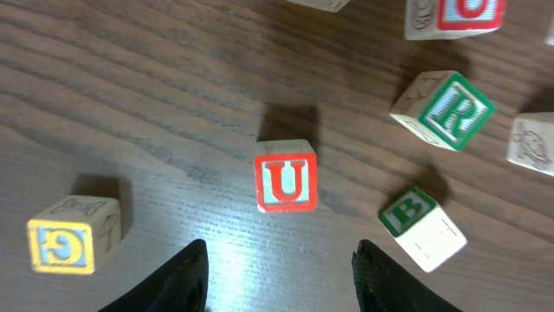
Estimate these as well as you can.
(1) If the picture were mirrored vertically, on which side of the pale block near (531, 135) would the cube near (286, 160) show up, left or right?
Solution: left
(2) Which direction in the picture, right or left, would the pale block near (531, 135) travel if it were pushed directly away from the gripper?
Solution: right
